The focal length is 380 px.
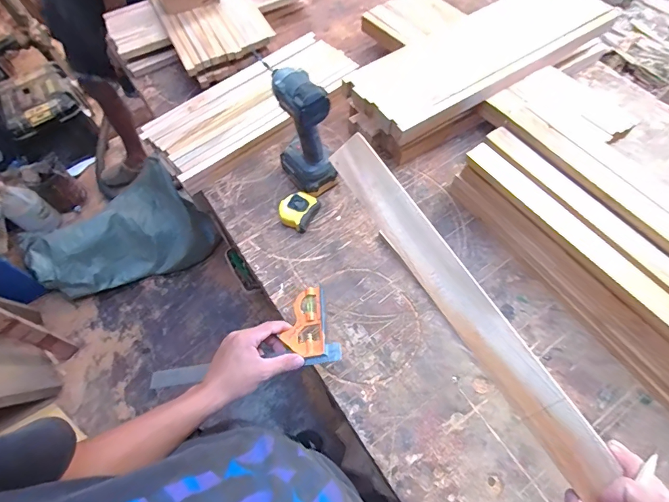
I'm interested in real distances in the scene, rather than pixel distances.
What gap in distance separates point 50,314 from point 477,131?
1871mm

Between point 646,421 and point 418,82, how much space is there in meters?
0.704

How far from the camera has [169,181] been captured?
169.8 centimetres

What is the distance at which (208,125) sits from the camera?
2.722 feet

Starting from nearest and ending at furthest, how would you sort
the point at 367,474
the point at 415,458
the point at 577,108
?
the point at 415,458, the point at 577,108, the point at 367,474

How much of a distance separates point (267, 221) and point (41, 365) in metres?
1.408

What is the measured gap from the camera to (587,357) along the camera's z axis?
0.637 meters

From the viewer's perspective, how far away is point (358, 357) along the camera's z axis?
2.090 ft

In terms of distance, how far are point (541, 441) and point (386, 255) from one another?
0.442 metres

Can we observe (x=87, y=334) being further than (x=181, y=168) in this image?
Yes

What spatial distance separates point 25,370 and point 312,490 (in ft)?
5.413

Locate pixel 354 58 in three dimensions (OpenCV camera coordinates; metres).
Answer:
(0.053, -0.512, 1.012)

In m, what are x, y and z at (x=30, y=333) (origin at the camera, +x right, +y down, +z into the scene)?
(-1.127, 0.306, 1.413)

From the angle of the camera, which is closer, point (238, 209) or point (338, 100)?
point (238, 209)

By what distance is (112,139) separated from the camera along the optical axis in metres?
2.121

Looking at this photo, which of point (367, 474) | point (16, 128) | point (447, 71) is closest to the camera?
point (447, 71)

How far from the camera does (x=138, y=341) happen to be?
1.590 m

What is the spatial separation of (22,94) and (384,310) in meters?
2.356

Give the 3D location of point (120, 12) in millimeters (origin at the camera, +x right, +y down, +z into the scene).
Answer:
(-588, -657, 1049)

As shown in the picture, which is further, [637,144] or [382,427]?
[637,144]

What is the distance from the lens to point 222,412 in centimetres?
144.0

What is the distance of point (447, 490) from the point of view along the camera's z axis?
0.550 meters

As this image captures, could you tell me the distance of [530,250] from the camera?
2.277 feet
